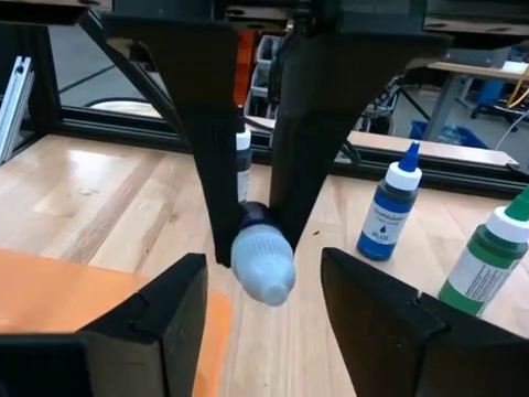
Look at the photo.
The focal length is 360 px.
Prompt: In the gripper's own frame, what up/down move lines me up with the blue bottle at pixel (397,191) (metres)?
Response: 0.043 m down

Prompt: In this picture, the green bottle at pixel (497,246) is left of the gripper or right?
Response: right

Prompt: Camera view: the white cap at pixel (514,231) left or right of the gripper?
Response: right

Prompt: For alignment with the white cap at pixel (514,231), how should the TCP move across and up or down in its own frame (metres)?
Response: 0.188 m right, 0.051 m down

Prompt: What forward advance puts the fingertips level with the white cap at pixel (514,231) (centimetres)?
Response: 12.9 cm

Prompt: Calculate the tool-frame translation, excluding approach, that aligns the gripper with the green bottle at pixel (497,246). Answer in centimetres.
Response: 18.2 cm right, 6.5 cm down

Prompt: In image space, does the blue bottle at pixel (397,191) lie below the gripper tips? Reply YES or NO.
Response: NO

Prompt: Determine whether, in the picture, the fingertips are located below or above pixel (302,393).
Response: above

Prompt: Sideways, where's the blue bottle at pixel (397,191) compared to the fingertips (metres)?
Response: 0.131 m right

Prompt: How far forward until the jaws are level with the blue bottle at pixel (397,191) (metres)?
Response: 0.191 m

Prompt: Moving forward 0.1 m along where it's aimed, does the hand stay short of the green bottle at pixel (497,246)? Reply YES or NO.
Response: YES

